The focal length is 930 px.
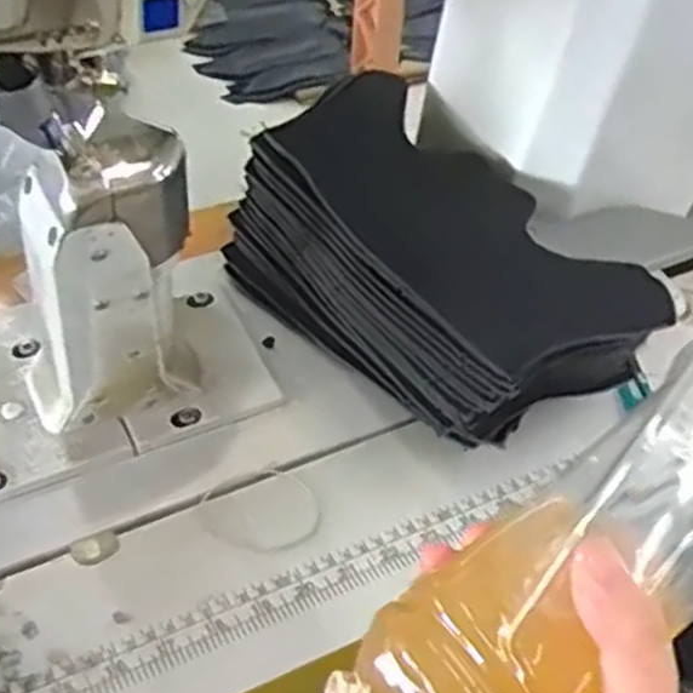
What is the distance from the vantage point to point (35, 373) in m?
0.544

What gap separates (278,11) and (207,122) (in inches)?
6.56

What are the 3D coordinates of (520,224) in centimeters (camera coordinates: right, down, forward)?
(9.9, -6.9, 53.0)

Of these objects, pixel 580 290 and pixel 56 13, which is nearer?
pixel 56 13

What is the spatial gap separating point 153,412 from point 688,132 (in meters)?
0.369

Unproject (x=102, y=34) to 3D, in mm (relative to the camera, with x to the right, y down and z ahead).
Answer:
(-95, -122, 366)

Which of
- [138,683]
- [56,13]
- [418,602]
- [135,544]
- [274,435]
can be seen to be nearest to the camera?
[418,602]

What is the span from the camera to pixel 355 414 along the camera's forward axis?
56.6cm

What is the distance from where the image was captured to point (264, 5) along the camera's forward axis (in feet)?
3.378

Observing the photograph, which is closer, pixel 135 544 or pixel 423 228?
pixel 135 544

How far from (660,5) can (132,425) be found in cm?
36.4

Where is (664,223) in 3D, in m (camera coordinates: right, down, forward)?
(0.194, -0.075, 0.570)

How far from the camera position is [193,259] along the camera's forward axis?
636 mm

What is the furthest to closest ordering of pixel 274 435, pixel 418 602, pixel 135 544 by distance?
pixel 274 435 > pixel 135 544 > pixel 418 602

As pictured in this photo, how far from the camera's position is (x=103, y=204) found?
0.424 meters

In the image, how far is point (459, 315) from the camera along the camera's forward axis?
541mm

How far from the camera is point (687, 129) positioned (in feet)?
1.897

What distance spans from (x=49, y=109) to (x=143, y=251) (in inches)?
3.07

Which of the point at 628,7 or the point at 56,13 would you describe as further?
the point at 628,7

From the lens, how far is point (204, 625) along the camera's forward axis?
1.509 ft

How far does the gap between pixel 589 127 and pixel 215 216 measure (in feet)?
0.861

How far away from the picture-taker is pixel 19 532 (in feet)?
1.606

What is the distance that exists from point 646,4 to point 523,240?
13.4 cm
